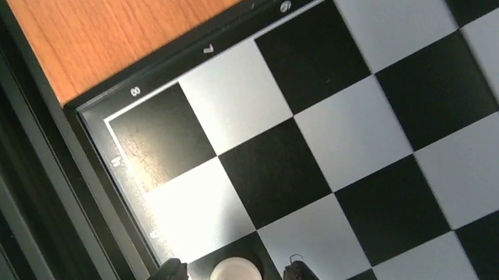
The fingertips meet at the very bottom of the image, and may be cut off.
Prompt: How far do I shift left or right to line up with the black frame rail at (15, 213)? Reply in plain English.
Response: Laterally, the black frame rail at (15, 213) lies away from the gripper tips by 106 millimeters left.

Prompt: Is the black frame rail at (15, 213) beyond where the jaws end up after a 100 millimeters advance along their pointing direction?
Response: nope

